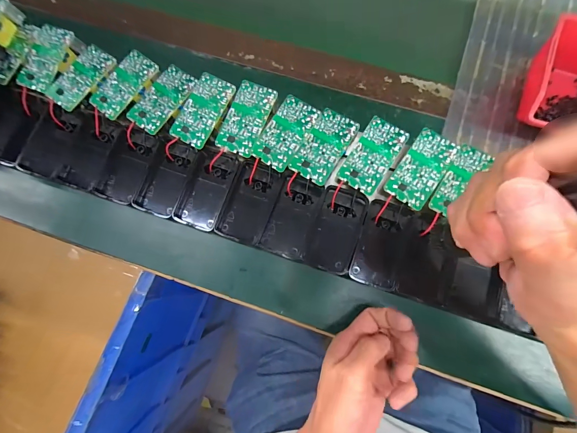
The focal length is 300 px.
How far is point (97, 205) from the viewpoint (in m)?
0.385

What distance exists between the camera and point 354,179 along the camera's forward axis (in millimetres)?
290

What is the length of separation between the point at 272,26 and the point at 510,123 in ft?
1.066

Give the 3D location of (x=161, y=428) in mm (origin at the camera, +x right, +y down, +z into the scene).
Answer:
(-281, 469, 664)

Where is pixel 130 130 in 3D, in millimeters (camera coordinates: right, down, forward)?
(-164, -89, 312)

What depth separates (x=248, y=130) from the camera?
0.302 m

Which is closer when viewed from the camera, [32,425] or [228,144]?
[228,144]

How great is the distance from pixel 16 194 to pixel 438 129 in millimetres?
540

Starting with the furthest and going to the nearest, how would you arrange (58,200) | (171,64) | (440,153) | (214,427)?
(214,427) → (58,200) → (171,64) → (440,153)

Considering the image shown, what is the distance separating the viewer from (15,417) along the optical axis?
13.29 inches

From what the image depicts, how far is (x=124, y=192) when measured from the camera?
312mm

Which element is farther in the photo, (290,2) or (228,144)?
(290,2)

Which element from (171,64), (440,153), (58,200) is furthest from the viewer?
(58,200)

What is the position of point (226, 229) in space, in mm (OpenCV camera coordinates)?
(-63, 13, 305)

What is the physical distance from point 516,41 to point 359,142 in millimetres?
280

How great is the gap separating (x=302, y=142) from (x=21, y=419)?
0.436 meters

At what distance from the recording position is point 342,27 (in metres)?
0.405

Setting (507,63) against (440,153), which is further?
(507,63)

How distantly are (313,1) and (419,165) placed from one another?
0.905 feet

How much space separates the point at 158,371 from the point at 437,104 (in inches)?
24.70

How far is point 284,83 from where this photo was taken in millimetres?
384

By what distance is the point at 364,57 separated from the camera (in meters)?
0.409

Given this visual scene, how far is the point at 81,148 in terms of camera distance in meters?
0.320
